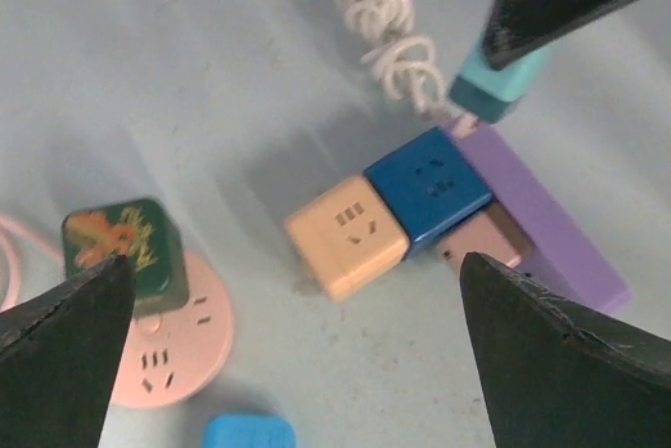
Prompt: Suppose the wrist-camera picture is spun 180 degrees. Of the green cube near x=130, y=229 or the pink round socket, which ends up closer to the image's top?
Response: the pink round socket

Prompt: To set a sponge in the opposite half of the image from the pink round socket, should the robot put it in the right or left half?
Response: right

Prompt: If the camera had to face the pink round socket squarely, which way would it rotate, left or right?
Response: left

